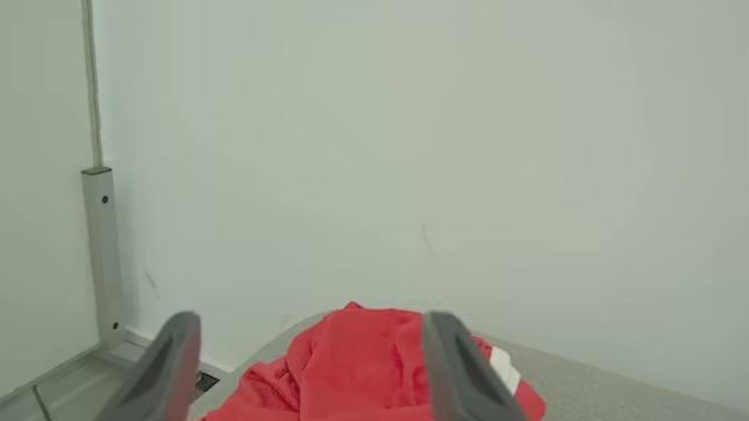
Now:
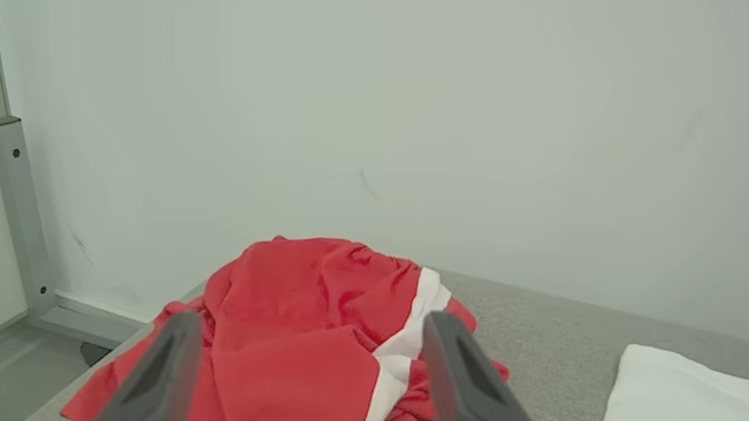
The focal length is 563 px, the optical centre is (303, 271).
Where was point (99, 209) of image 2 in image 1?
[172, 254]
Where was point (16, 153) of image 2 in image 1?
[105, 200]
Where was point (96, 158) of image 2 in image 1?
[174, 206]
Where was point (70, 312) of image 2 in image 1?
[137, 348]
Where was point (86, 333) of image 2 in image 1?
hidden
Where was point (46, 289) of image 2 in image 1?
[118, 325]
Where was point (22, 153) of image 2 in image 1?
[110, 200]
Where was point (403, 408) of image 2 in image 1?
out of view
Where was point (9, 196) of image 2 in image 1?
[93, 237]
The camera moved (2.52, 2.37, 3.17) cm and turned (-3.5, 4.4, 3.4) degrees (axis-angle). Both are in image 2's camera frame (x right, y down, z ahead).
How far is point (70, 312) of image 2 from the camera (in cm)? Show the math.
Match in image 1: (137, 348)
Lens distortion: small
With the camera's turn undone = (137, 348) rotated by (3.5, -4.4, -3.4) degrees = (94, 326)
Disparity in x = 94 - 70 = 24 px
Pixels from centre = 94 - 303 = -209 px
Depth = (focal length × move right - pixels from centre × move ahead) / disparity = (563 × 2.52 - (-209) × 3.17) / 24 = (1418.76 - (-662.53)) / 24 = 2081.29 / 24 = 86.7 cm
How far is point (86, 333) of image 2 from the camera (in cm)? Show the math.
Match in image 1: hidden, so can't triangulate
Estimated depth ≈ 81.8 cm
